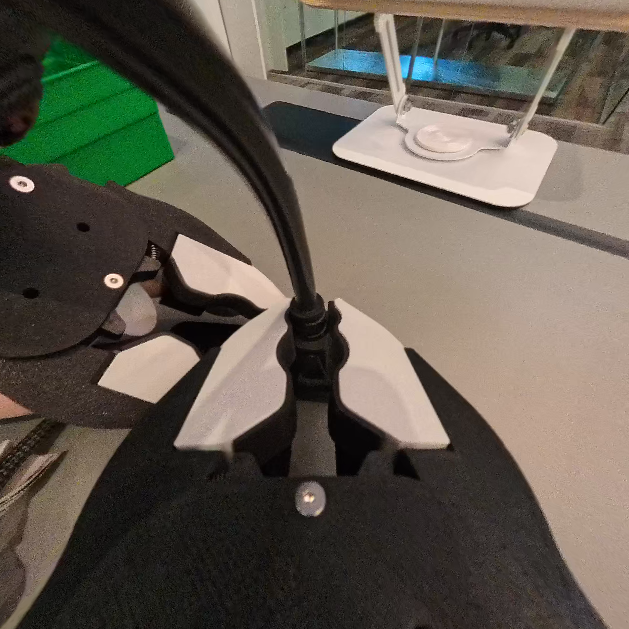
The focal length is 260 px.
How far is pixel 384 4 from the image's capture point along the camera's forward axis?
0.20m

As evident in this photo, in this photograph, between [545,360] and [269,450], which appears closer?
[269,450]

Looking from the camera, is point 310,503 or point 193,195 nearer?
point 310,503

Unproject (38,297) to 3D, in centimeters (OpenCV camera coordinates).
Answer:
(-9.3, -0.6, 8.9)

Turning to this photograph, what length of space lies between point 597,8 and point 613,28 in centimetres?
1.7

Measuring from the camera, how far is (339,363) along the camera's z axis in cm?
10.0

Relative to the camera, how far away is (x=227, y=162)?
0.33 meters

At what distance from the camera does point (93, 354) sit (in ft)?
0.32

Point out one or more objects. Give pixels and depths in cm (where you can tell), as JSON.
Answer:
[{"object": "grey table", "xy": [476, 306], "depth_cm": 19.5}, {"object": "power cord", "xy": [272, 190]}]

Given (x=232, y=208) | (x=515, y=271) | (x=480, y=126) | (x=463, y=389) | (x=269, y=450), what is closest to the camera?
(x=269, y=450)

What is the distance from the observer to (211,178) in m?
0.31

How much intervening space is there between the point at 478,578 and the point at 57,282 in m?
0.14

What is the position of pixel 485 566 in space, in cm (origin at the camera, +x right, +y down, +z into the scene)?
(2.7, 4.0, 4.2)

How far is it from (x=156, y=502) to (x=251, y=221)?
0.816 feet

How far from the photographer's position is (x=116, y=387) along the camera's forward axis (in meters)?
0.10

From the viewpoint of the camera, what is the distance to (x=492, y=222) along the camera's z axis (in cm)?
24.2

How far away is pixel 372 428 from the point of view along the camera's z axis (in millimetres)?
67

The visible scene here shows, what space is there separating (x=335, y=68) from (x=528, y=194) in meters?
3.36
